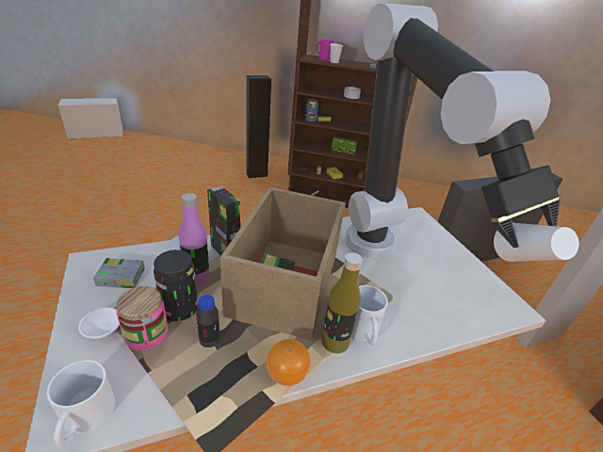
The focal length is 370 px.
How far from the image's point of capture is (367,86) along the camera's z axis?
2.397 meters

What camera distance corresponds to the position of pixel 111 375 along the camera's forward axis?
677 millimetres

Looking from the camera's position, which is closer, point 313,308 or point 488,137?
point 488,137

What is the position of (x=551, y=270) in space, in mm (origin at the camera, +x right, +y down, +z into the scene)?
(1574, 282, 2315)

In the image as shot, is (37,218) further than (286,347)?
Yes

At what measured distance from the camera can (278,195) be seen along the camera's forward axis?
3.102 ft

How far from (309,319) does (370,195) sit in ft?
1.252

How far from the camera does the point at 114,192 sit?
102.59 inches

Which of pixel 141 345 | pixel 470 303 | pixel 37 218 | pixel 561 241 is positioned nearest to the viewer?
pixel 561 241

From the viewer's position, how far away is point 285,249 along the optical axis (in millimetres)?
1014

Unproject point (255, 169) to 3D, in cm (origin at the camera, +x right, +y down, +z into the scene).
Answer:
(-36.3, -45.2, 292.0)

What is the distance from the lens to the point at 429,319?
0.856 metres

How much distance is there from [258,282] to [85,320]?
36.3cm

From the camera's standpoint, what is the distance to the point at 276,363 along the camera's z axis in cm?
65.2

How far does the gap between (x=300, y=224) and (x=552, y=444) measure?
1.365 meters

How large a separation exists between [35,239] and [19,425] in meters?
1.159

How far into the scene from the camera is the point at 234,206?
868mm
